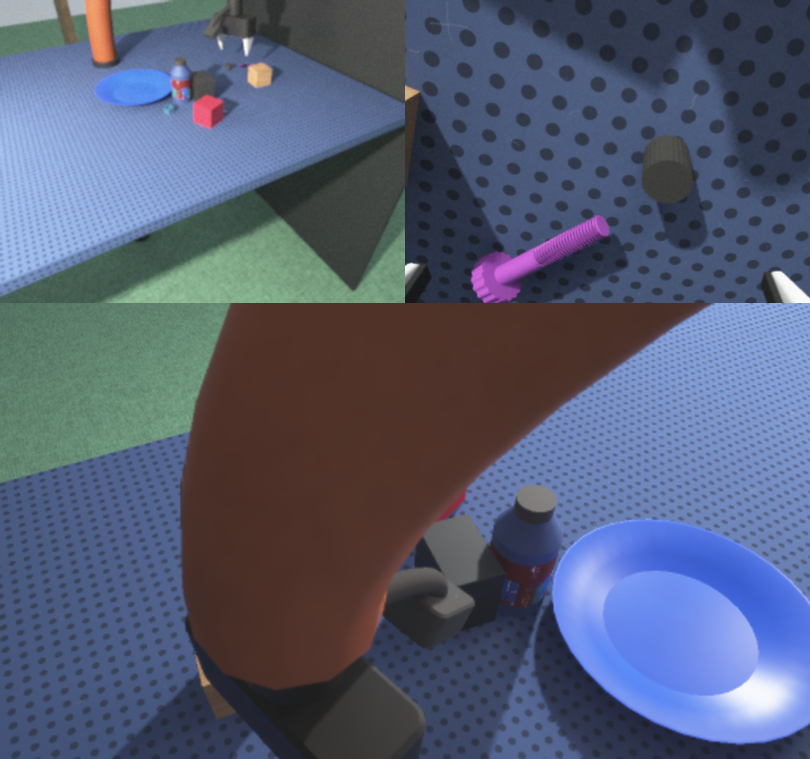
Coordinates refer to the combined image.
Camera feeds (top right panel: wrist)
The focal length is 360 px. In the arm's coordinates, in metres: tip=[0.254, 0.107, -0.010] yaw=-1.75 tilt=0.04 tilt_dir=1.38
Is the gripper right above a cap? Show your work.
Cap: at (667, 169)
Going straight down, the gripper lands at: (618, 161)
Offset right in the picture ≈ 0.019 m
Offset up in the picture ≈ 0.008 m, ignoring height (the point only appears below the landing spot because of the viewpoint)
Picture right, in the arm's axes = (cos(yaw), sin(yaw)) = (cos(-1.75), sin(-1.75)) = (-0.178, -0.984)
Picture up, in the arm's axes = (-sin(yaw), cos(yaw)) = (0.984, -0.178)
Move = offset right * picture right + offset up * picture up = 0.019 * (-0.178, -0.984) + 0.008 * (0.984, -0.178) = (0.004, -0.020) m
New position = tip + move = (0.254, 0.107) + (0.004, -0.020) = (0.258, 0.087) m
Length of the move = sqrt(0.004^2 + (-0.020)^2) = 0.02040 m
Lined up (within 0.02 m)? 0.02040 >= 0.02, so no
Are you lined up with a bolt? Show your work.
Bolt: at (502, 276)
Going straight down, the gripper lands at: (618, 161)
Offset right in the picture ≈ -0.051 m
Offset up in the picture ≈ -0.054 m
Picture right, in the arm's axes = (cos(yaw), sin(yaw)) = (cos(-1.75), sin(-1.75)) = (-0.178, -0.984)
Picture up, in the arm's axes = (-sin(yaw), cos(yaw)) = (0.984, -0.178)
Move = offset right * picture right + offset up * picture up = -0.051 * (-0.178, -0.984) + (-0.054) * (0.984, -0.178) = (-0.044, 0.060) m
New position = tip + move = (0.254, 0.107) + (-0.044, 0.060) = (0.210, 0.167) m
Length of the move = sqrt((-0.044)^2 + 0.060^2) = 0.074 m
Lined up (within 0.02 m)? 0.074 >= 0.02, so no
